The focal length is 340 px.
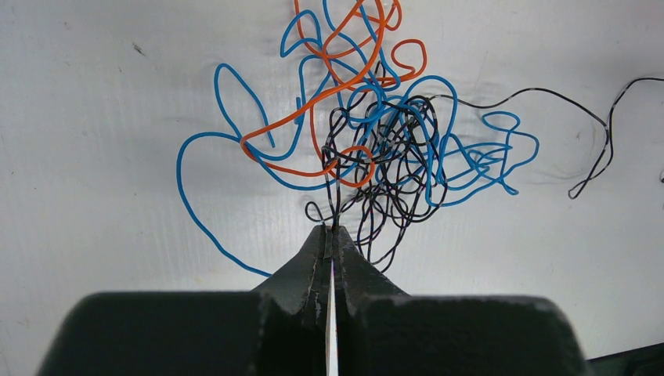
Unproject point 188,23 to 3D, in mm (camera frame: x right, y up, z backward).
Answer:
(-77, 88, -175)

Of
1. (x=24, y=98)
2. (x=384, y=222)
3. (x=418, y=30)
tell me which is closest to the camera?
(x=24, y=98)

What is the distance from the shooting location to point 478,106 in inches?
9.24

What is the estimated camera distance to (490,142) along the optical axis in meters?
0.245

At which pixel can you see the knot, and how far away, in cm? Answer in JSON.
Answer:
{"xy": [377, 150], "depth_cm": 21.9}

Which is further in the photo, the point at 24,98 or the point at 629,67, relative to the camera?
the point at 629,67

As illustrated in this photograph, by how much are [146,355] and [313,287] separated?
0.171 feet

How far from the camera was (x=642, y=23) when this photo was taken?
0.252 meters

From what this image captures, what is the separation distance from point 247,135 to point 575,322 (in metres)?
0.358

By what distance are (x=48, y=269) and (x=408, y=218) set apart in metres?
0.220

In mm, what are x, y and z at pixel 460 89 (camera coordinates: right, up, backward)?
(85, 68, -228)

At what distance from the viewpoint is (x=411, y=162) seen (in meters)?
0.229

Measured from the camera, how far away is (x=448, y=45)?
0.217m

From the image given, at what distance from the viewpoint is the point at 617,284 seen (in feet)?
1.090

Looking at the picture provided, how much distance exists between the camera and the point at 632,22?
0.249 m

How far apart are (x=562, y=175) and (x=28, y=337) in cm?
39.0

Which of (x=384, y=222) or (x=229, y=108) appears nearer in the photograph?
(x=229, y=108)

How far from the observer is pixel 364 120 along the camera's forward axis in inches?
8.19
